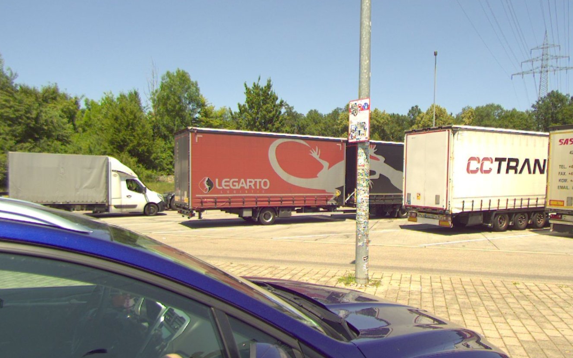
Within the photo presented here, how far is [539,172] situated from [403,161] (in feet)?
20.6

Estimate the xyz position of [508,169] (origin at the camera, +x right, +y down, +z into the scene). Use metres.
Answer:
(9.16, -0.36, 17.15)

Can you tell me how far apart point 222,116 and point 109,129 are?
12574 mm

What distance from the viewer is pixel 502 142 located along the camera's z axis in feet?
55.6

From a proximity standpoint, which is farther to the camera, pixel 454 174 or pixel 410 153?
pixel 410 153

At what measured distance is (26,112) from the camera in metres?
37.0

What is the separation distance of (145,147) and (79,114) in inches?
445

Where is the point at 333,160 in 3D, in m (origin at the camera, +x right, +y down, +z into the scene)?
(2.34, -0.84, 20.84)

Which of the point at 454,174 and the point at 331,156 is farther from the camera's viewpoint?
the point at 331,156

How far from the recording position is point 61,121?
41.6 m

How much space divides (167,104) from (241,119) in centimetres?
779

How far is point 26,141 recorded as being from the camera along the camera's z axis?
37.0 m

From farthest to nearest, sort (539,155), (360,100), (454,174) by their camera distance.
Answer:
(539,155) > (454,174) > (360,100)

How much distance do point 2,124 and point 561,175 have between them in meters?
40.8

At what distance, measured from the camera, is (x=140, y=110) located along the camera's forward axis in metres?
45.4

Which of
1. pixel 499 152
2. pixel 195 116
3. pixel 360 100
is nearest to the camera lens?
pixel 360 100

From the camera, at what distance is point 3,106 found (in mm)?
37187

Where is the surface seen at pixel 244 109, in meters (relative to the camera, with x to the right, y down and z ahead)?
(-4.28, -6.80, 44.32)

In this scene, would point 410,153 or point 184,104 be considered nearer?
point 410,153

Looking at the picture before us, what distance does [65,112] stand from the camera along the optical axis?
148 ft

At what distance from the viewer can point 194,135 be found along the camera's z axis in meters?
17.5

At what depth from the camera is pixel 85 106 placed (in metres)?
46.0

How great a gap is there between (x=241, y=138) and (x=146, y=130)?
76.0 feet
